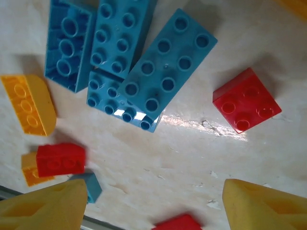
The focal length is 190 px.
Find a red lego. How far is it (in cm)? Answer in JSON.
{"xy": [247, 100], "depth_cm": 12.2}
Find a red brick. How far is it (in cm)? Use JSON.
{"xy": [180, 222], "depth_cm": 21.4}
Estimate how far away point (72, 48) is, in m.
0.143
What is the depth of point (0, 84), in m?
0.209
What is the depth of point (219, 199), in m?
0.194
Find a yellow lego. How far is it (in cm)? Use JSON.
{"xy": [31, 105], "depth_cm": 18.0}
